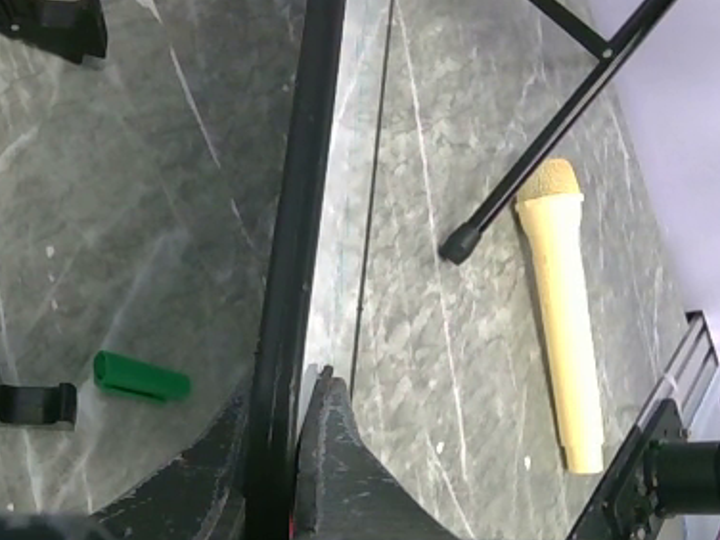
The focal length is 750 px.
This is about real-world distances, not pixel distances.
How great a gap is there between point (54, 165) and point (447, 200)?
0.285 meters

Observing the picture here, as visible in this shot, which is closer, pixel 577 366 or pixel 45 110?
pixel 45 110

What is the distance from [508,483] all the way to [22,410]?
0.351 m

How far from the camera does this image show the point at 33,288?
274 mm

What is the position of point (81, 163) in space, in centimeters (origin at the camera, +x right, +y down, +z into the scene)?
(-11.3, -4.3, 30.0)

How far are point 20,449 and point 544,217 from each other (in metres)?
0.410

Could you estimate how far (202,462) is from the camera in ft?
0.309

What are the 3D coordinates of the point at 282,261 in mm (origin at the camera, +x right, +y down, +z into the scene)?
(-12, -1, 114)

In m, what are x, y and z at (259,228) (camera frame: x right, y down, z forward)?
(-0.050, -0.020, 0.372)

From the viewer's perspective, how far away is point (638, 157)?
879 mm

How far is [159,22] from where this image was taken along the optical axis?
348 millimetres

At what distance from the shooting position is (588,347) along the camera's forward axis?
567mm

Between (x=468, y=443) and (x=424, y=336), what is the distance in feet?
0.251

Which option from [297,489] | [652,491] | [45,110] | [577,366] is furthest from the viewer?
[652,491]

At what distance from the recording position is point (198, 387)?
32.3 centimetres

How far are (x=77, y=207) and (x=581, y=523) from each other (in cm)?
45.1

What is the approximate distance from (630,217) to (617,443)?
250 millimetres

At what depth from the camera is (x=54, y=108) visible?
0.972ft

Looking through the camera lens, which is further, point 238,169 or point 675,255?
point 675,255

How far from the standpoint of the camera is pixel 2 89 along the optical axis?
28.0 cm

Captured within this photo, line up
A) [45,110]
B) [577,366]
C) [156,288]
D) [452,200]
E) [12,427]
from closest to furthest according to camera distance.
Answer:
[12,427] < [45,110] < [156,288] < [452,200] < [577,366]

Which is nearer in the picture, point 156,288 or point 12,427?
point 12,427

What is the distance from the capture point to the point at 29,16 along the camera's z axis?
277 mm
